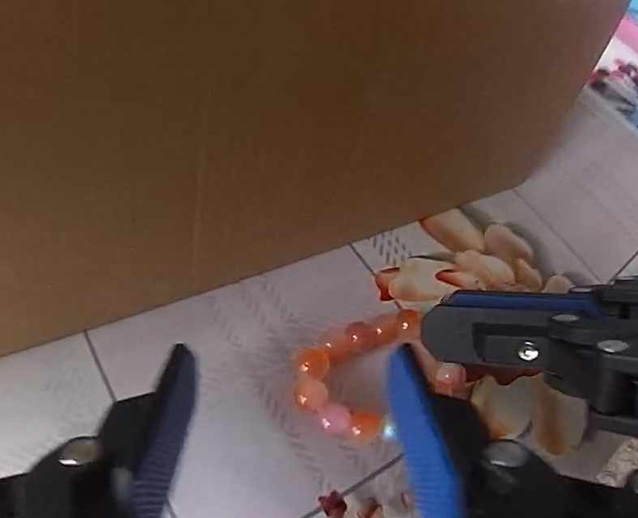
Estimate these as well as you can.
lens-to-surface at (x=264, y=246) distance: 6.1 inches
direct distance the surface at (x=519, y=469)–the surface at (x=194, y=97): 3.6 inches
dist the surface at (x=503, y=140) to the surface at (x=592, y=471): 5.1 inches
camera depth of the surface at (x=194, y=97): 3.6 inches
closest to lens, the surface at (x=558, y=200) or the surface at (x=519, y=469): the surface at (x=519, y=469)
camera range to the surface at (x=146, y=90): 3.3 inches
